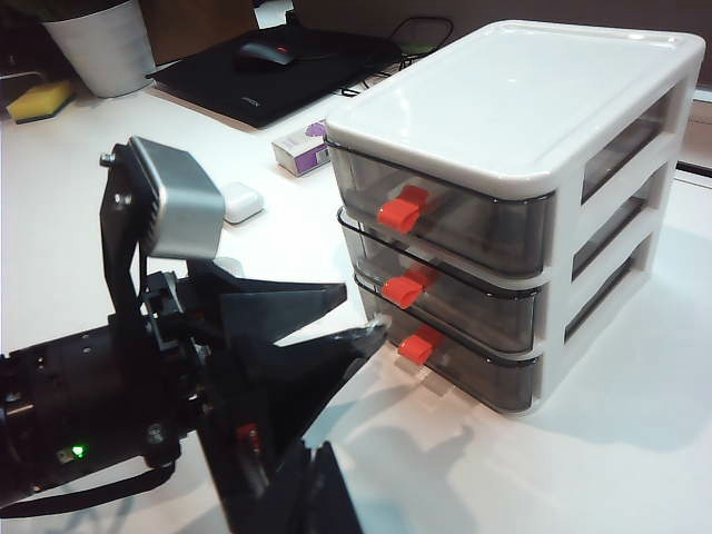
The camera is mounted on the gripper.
**Question:** Do you know how far the fingertips are from the drawer at pixel (513, 213), in centimetres? Reply in plain English.
**Answer:** The distance from the fingertips to the drawer at pixel (513, 213) is 14.2 centimetres.

